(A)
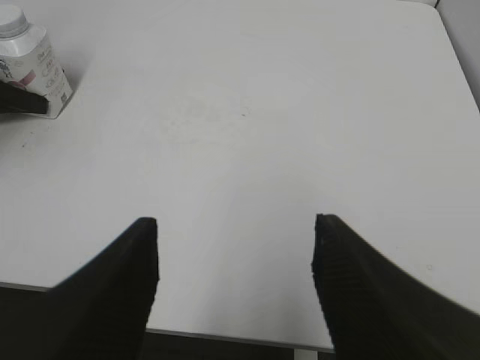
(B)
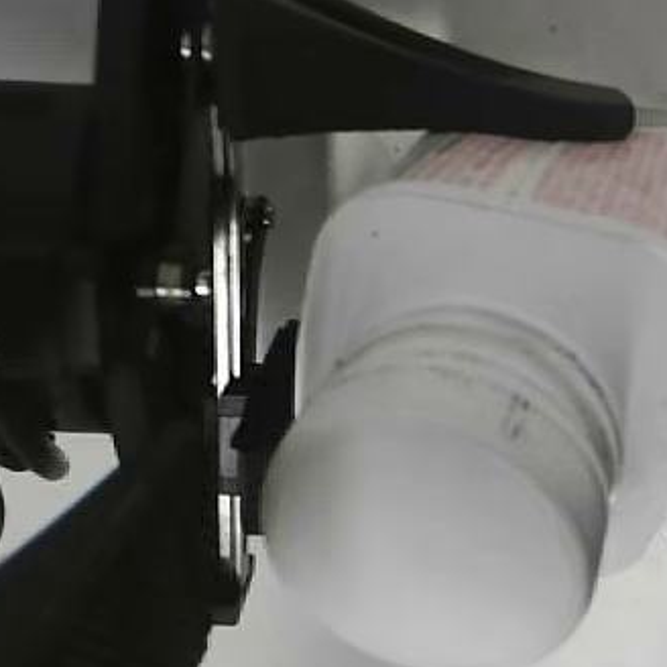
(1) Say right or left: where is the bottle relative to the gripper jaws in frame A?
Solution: left
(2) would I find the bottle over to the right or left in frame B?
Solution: right
